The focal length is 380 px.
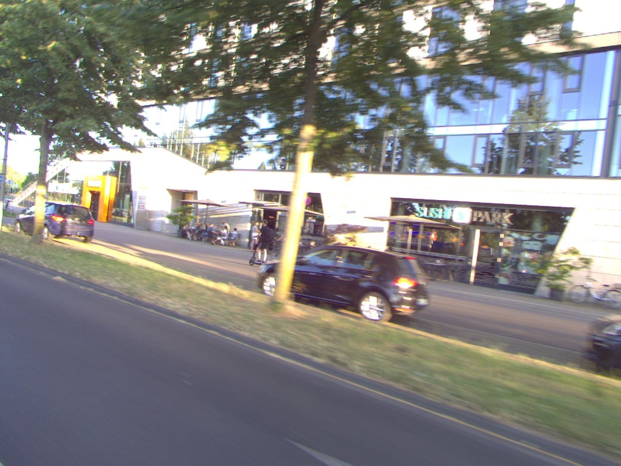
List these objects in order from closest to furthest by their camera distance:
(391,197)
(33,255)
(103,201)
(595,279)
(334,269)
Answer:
(334,269) → (33,255) → (595,279) → (391,197) → (103,201)

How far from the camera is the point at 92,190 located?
3709 cm

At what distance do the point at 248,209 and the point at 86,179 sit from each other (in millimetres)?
21087

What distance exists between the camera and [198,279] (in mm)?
11058

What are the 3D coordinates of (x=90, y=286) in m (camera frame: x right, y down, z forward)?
(-4.27, 1.00, 7.76)

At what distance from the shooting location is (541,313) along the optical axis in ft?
37.2

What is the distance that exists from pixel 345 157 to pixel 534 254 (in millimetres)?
12479

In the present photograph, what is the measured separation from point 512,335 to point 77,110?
46.0 feet

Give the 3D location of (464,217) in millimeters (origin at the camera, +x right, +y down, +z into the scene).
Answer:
(7220, -704, 17577)

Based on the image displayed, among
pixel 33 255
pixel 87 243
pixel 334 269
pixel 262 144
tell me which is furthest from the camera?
pixel 87 243

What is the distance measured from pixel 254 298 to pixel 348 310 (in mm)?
2196

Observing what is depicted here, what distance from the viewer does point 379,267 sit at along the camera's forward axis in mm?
7758

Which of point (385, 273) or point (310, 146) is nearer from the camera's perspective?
point (310, 146)

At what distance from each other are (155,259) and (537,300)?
1468 centimetres

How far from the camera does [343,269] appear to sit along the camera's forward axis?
806 centimetres

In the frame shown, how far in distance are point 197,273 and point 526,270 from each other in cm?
1347

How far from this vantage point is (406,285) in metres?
7.59

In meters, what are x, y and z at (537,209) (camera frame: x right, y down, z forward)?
(9.78, -0.99, 15.89)

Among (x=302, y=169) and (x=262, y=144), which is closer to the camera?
(x=302, y=169)

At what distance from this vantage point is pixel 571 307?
13087mm

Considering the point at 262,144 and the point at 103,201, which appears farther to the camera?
the point at 103,201

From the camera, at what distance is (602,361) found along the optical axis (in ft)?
17.6

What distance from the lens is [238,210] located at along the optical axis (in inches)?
1035
